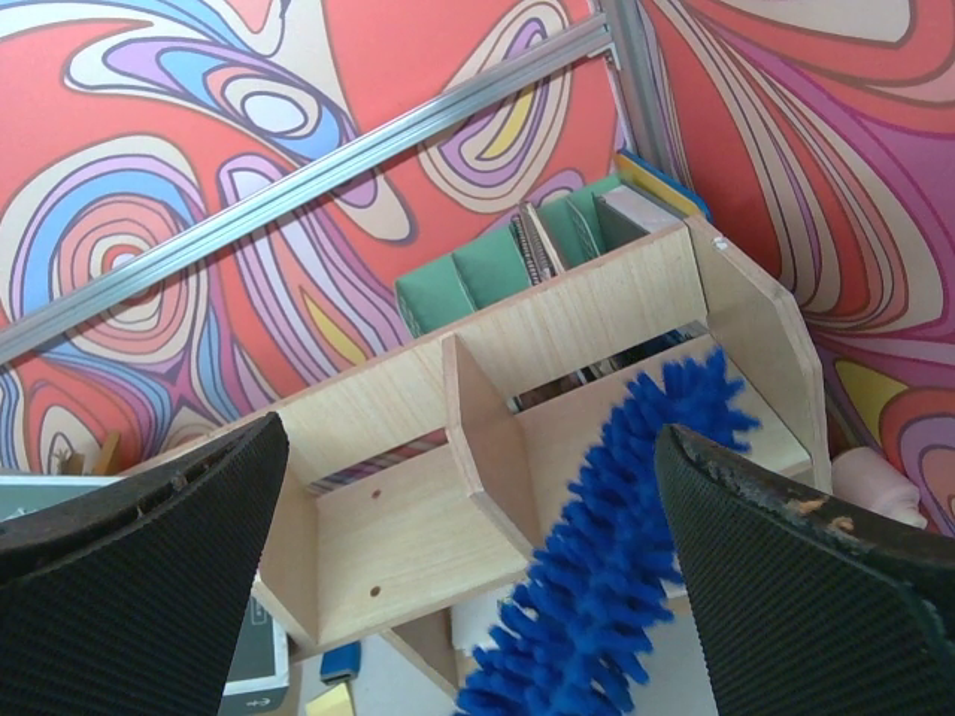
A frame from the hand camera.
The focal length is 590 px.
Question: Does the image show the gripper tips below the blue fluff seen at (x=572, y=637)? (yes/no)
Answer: No.

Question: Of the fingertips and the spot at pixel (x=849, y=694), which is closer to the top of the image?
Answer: The fingertips.

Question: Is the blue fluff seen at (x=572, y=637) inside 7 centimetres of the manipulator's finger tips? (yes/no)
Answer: No.

